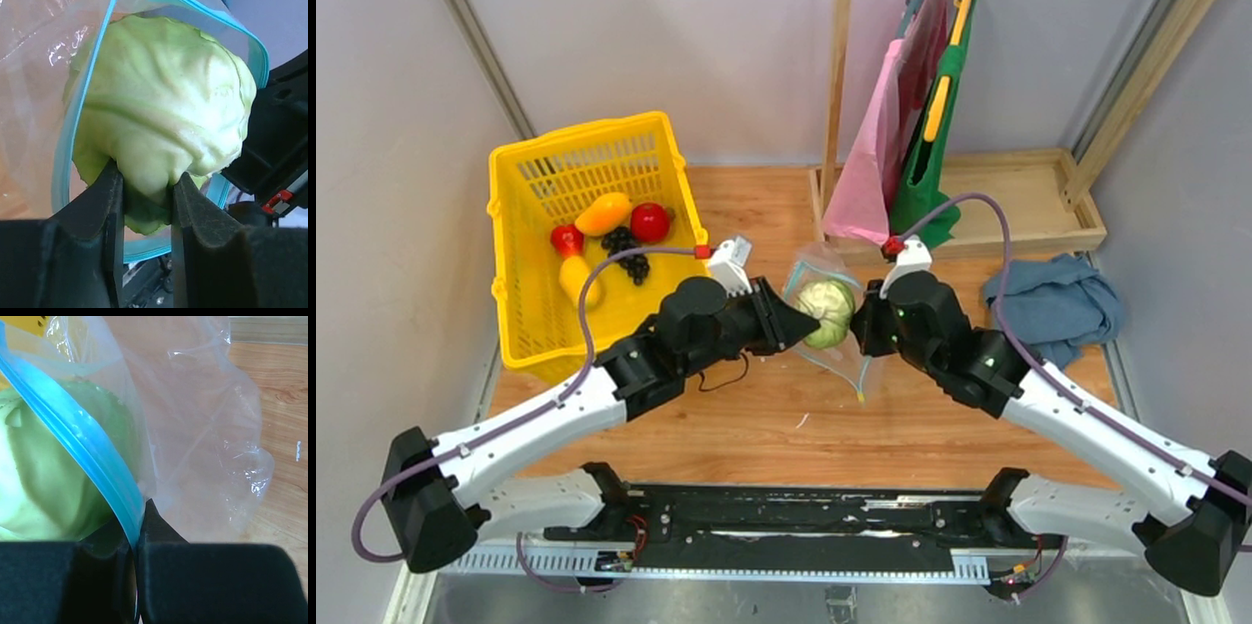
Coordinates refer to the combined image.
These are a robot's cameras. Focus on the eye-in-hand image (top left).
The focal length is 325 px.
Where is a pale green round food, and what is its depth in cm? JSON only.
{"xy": [163, 98], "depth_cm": 12.1}
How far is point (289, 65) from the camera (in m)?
0.188
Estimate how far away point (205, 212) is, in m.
0.091
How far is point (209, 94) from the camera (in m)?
0.126
